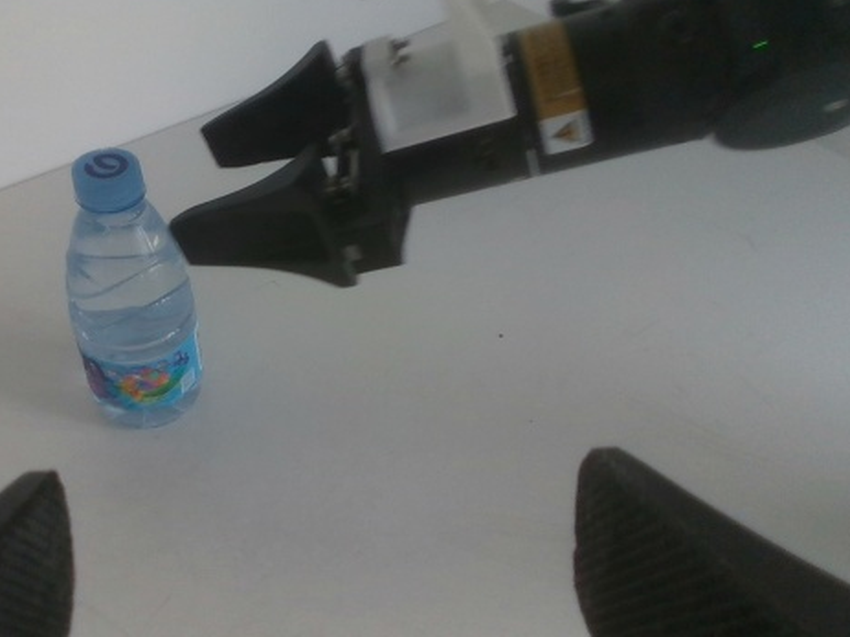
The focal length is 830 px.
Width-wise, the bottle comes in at 2.5 inches.
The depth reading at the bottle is 16.4 inches.
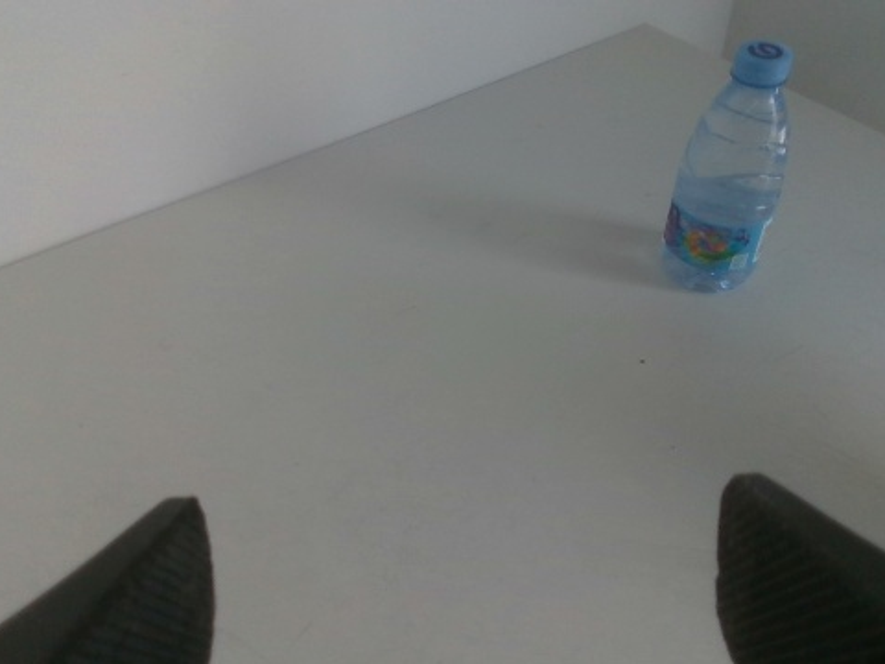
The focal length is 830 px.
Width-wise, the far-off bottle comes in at 2.5 inches.
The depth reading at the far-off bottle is 20.2 inches.
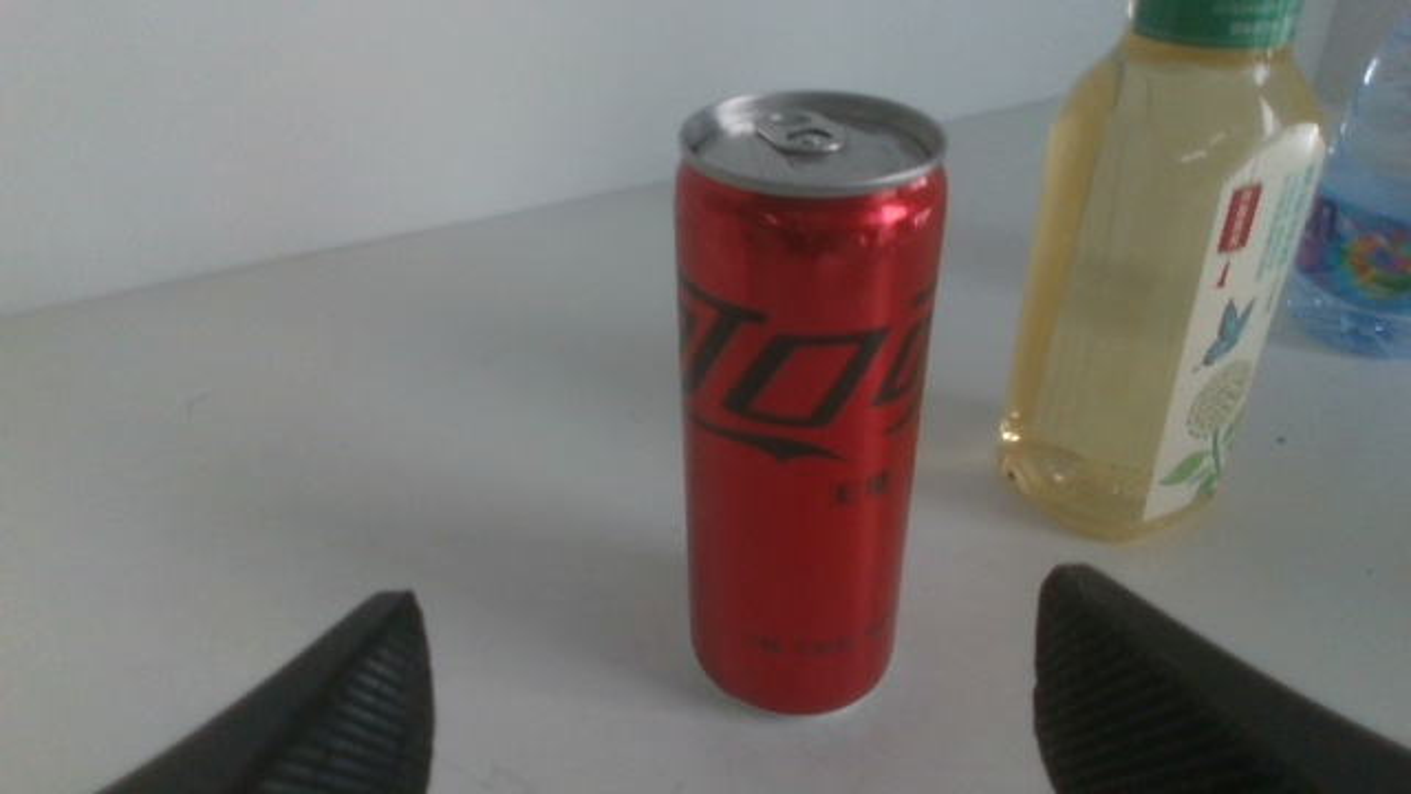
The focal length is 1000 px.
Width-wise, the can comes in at 2.1 inches.
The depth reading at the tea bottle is 10.8 inches.
